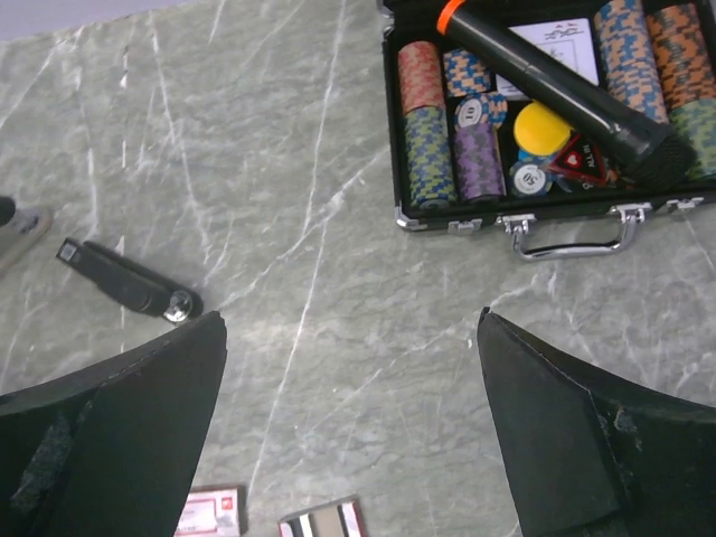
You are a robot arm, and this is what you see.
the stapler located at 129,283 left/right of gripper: Left.
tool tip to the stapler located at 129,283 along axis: 145 millimeters.
